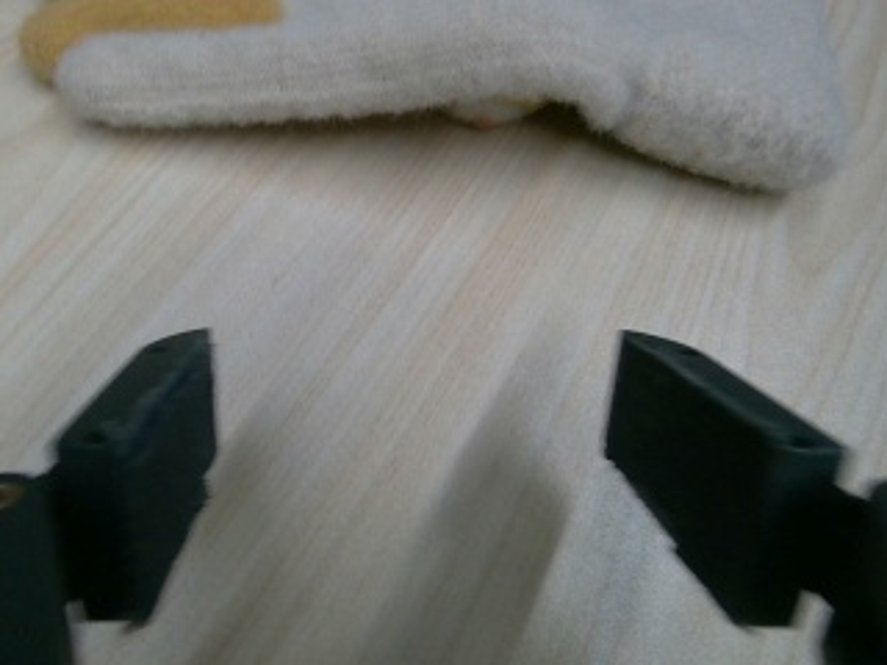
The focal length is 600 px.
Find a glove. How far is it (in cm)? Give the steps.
Pixel: (699, 76)
Edges: (62, 94), (841, 94)
Apparent size = 841 − 62 = 779 px
Physical size ≈ 18.0 cm
Distance from the camera = focal length × physical size / apparent size = 600 × 18.0 / 779 = 13.9 cm
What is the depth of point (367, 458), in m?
0.116
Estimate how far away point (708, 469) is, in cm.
7.4
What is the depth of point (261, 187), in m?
0.140
